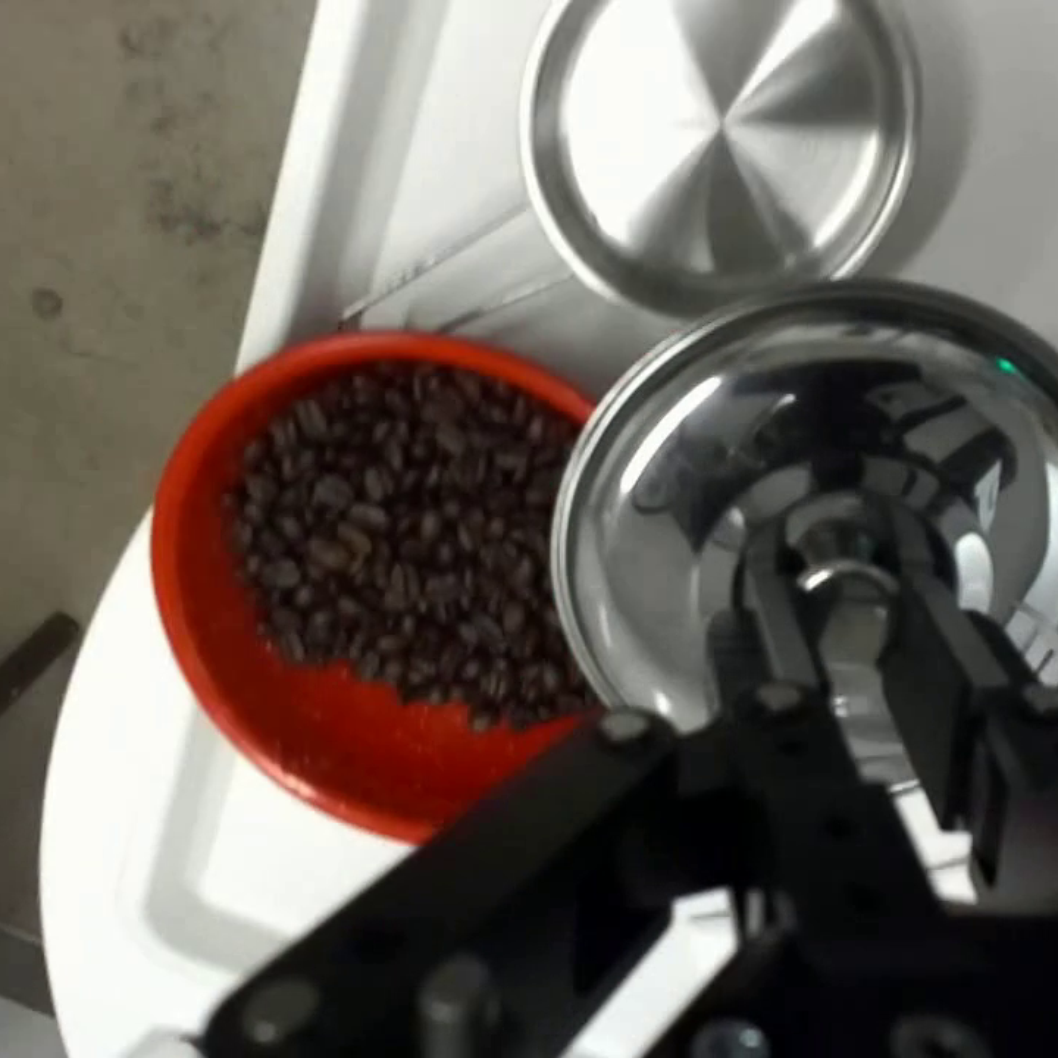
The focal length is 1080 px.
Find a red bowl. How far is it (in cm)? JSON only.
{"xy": [343, 742], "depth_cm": 34.8}
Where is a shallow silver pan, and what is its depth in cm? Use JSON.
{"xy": [725, 140], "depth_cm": 27.0}
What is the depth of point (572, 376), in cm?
31.5
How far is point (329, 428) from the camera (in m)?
0.31
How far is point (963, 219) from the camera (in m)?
0.28
